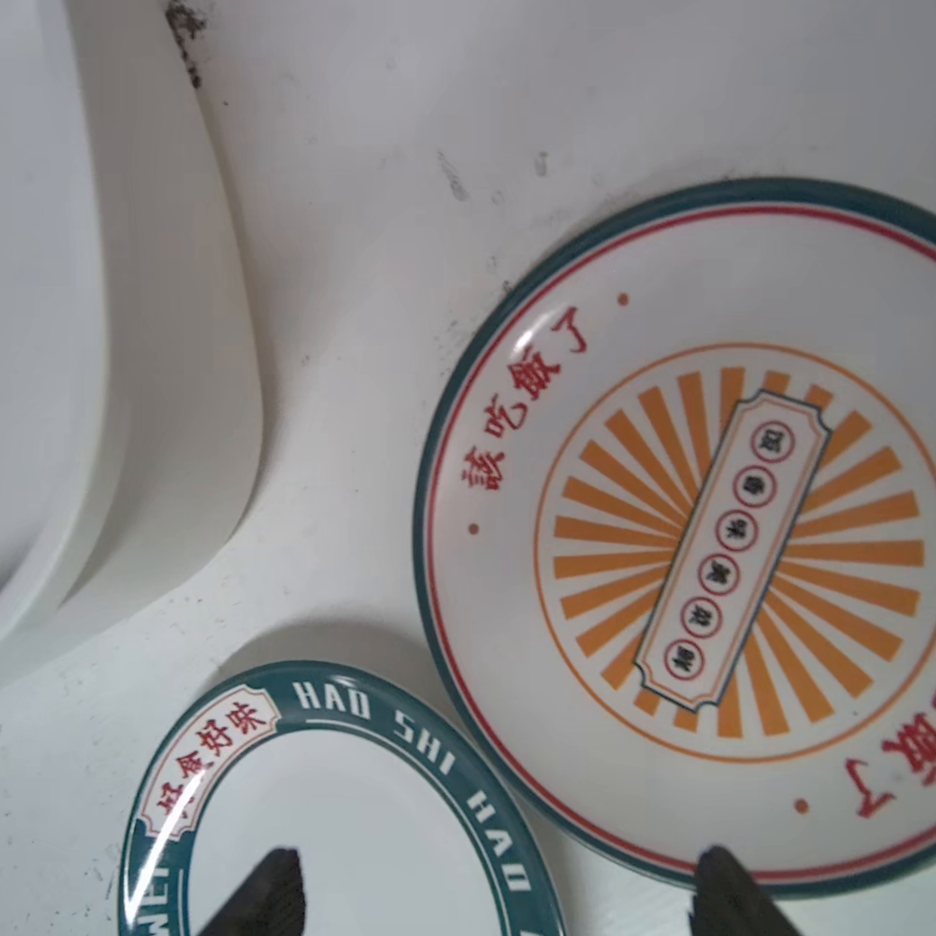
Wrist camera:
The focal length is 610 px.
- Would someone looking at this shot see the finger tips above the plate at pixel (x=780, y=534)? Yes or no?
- No.
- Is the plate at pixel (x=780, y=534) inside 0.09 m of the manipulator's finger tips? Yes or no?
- No.
